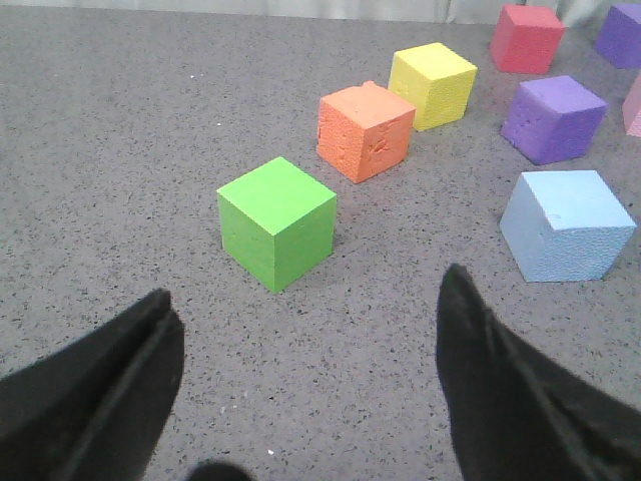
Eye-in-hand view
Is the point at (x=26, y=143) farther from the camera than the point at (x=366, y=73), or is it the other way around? The point at (x=366, y=73).
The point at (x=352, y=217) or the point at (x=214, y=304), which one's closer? The point at (x=214, y=304).
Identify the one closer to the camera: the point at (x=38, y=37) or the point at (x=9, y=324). The point at (x=9, y=324).
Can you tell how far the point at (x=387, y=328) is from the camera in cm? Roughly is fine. 34 centimeters.
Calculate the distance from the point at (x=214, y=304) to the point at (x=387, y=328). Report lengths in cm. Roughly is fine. 12 centimeters.
